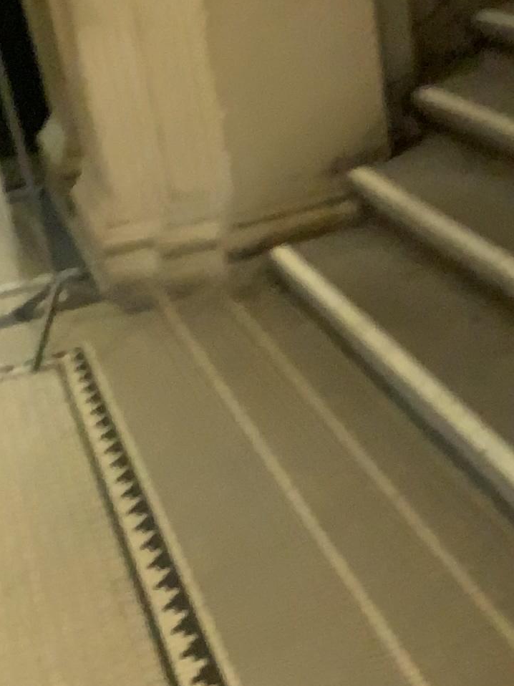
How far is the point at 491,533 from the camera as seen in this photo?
7.80ft

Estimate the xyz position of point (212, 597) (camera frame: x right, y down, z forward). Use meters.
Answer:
(-0.09, 0.52, 2.32)

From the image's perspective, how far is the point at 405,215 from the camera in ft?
11.1

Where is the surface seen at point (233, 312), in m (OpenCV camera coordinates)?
(-0.07, -0.09, 3.63)

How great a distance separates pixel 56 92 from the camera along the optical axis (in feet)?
12.7

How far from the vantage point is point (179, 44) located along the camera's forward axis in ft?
11.8

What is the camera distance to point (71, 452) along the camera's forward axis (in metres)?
2.98

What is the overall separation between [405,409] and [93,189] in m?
1.57

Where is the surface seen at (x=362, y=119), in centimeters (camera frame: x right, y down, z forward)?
(33, -71, 371)

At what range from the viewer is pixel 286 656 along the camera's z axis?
2.12 metres

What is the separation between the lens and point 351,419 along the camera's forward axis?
114 inches

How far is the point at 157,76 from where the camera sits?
3.67 metres

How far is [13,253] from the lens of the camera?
4.25 m
